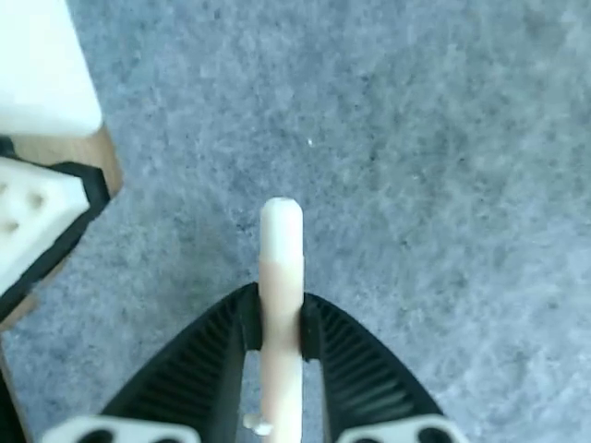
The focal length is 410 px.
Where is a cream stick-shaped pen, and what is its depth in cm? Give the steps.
Position in the image: (282, 221)
Edge pixels: (262, 320), (298, 320)
Apparent span = 298 - 262 = 36 px
Actual span ≈ 1.0 cm
Distance from the camera = focal length * actual span / apparent span = 410 * 1.0 / 36 = 11.4 cm
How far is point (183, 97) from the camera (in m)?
0.128
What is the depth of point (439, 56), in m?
0.131
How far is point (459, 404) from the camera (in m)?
0.143
